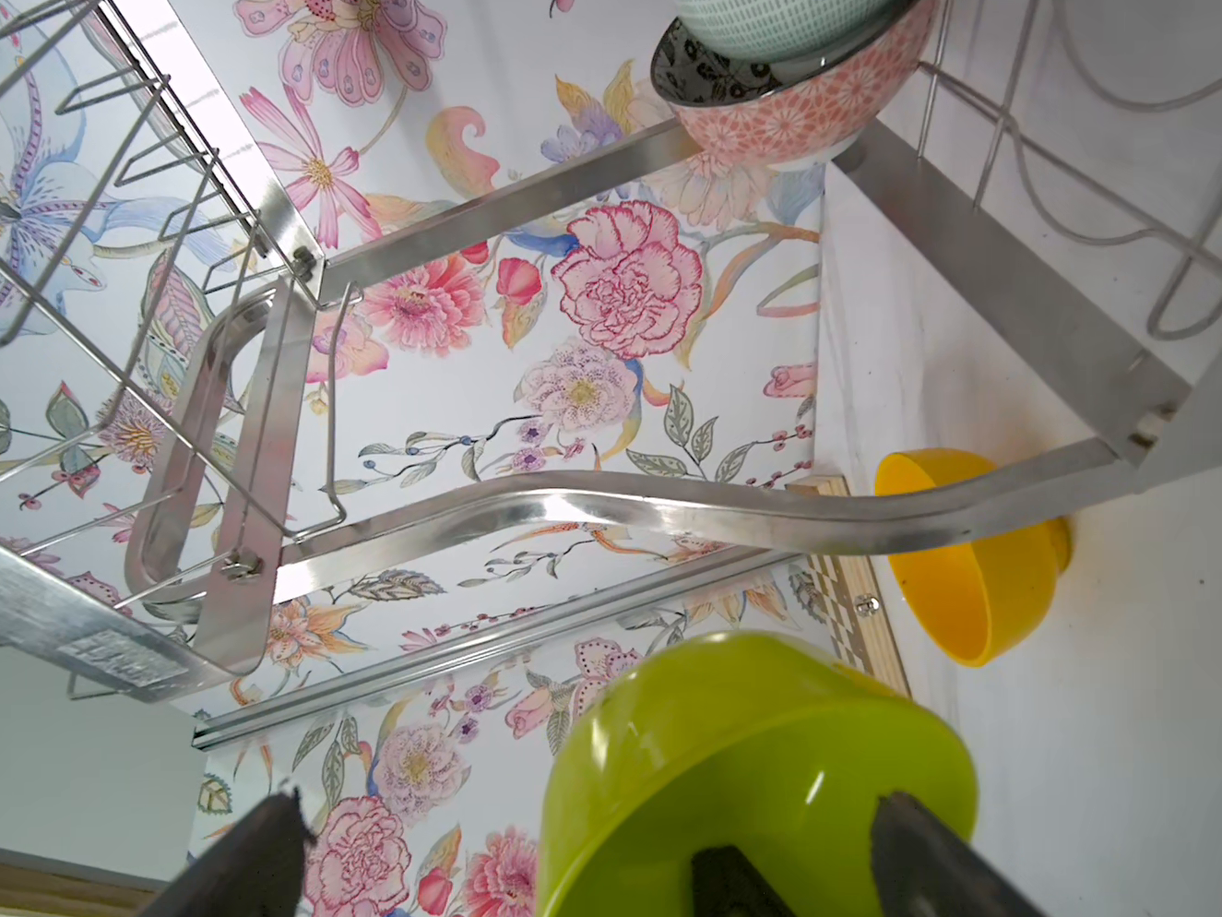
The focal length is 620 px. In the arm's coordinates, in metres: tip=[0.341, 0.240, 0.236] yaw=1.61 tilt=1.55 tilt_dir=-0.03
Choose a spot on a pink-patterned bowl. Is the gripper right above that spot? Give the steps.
Pink-patterned bowl: pixel (798, 114)
Where the gripper would land: right of the image
Gap right in the image ≈ -0.079 m
Gap up in the image ≈ -0.193 m
Image right, in the arm's axes = (cos(yaw), sin(yaw)) = (cos(1.61), sin(1.61)) = (-0.039, 0.999)
Image up, in the arm's axes = (-sin(yaw), cos(yaw)) = (-0.999, -0.039)
Move = gap right · image right + gap up · image up = -0.079 · (-0.039, 0.999) + (-0.193) · (-0.999, -0.039) = (0.196, -0.071) m
Goal = tip + move = (0.341, 0.240) + (0.196, -0.071) = (0.537, 0.169) m
Length of the move = √(0.196² + (-0.071)²) = 0.208 m
Lined up (within 0.02 m)? 0.208 ≥ 0.02, so no
